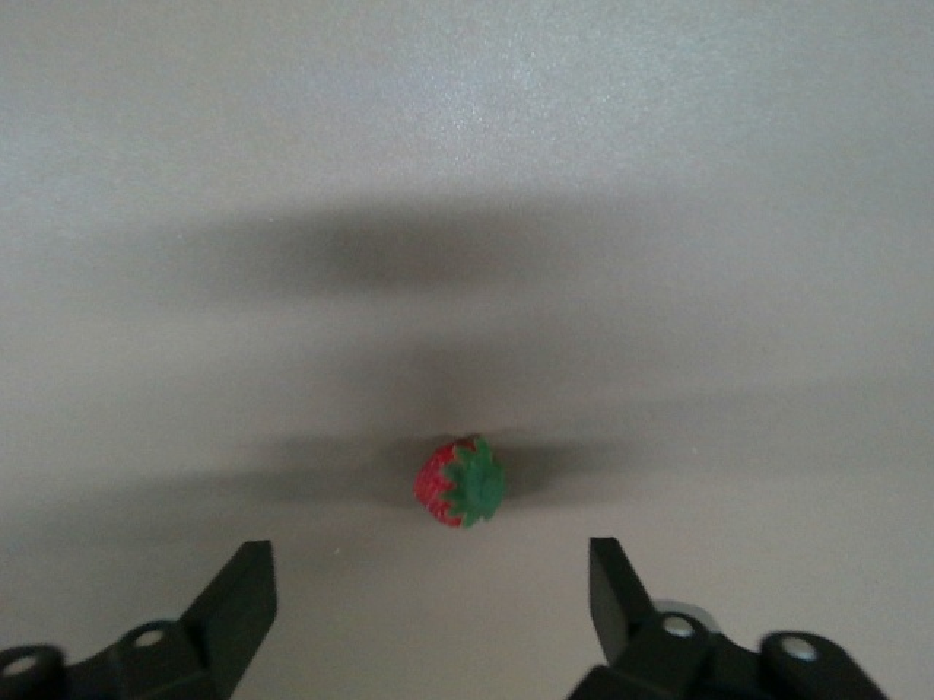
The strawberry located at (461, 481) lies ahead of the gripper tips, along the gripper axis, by 5 centimeters.
